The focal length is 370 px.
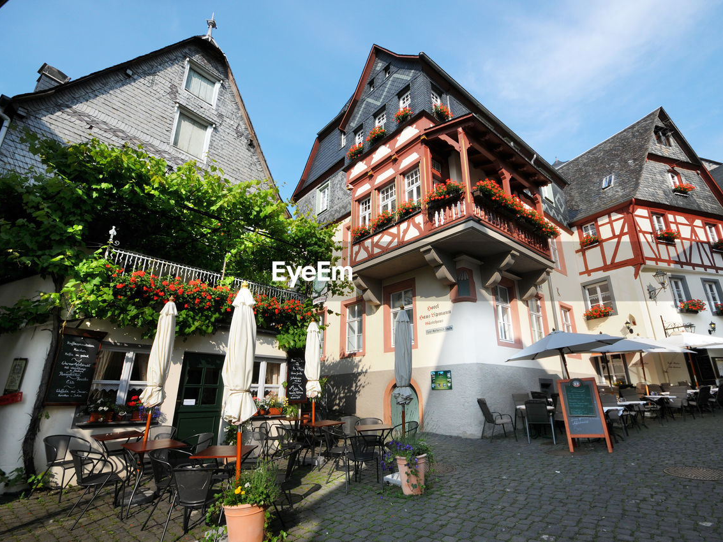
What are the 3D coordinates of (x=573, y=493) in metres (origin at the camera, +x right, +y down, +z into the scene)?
(2.93, 3.07, 5.04)

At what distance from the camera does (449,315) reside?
11282 millimetres

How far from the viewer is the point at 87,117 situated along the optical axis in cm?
1164

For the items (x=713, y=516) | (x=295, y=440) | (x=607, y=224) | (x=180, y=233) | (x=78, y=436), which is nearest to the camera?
(x=713, y=516)

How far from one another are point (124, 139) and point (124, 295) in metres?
6.83

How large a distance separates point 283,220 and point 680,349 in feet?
45.6

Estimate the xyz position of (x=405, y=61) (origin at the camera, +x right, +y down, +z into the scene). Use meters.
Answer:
(1.76, -8.33, 14.81)

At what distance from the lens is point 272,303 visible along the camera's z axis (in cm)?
1048

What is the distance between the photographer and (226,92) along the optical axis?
16196 mm

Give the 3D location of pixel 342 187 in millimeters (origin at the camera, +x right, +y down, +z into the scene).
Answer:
(-825, -3805, 17136)

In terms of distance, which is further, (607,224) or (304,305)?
(607,224)

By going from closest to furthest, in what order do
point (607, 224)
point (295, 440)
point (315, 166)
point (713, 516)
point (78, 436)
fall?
point (713, 516) → point (78, 436) → point (295, 440) → point (607, 224) → point (315, 166)

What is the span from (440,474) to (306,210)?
15326 millimetres

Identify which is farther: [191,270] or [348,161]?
[348,161]

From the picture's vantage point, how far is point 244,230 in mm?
11161

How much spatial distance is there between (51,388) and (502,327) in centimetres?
1150

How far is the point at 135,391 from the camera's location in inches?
331

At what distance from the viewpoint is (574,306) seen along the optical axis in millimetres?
16325

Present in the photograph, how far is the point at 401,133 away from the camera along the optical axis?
13.3m

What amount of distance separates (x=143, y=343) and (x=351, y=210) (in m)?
8.74

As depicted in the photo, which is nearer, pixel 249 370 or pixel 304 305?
pixel 249 370

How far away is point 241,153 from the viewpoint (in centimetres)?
1582

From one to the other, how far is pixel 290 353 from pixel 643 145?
2051 centimetres
